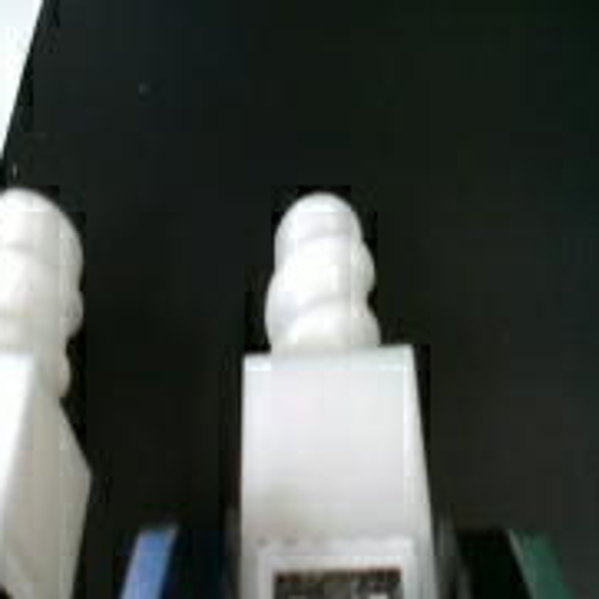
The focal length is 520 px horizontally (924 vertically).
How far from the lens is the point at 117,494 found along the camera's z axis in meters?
0.115

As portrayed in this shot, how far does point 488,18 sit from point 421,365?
0.078m

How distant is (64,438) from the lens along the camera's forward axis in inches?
3.98

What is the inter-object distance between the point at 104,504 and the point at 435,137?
0.102 meters

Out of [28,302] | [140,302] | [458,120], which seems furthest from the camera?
[458,120]

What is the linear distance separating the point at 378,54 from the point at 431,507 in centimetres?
8.2

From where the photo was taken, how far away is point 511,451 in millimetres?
118

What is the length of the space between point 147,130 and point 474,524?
10.4cm

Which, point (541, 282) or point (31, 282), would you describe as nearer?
point (31, 282)

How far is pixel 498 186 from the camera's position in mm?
143

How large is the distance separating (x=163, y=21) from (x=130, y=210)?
4.3cm

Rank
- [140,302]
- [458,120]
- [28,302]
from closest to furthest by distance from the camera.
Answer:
[28,302] → [140,302] → [458,120]

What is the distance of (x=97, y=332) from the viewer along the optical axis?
128 mm

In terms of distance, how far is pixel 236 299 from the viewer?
13.1cm

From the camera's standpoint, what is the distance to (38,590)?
94 mm

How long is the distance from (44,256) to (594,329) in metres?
0.126

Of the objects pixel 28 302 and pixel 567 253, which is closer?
pixel 28 302

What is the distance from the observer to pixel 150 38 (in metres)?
0.162

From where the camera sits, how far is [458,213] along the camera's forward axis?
140mm

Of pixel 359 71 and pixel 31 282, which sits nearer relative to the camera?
pixel 31 282

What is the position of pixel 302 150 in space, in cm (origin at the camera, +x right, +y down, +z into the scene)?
(0.1, -2.4, 14.7)

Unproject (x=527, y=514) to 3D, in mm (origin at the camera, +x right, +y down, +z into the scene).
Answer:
(49, 26, 113)

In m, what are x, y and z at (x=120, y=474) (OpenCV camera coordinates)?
(-0.039, 0.022, 0.116)
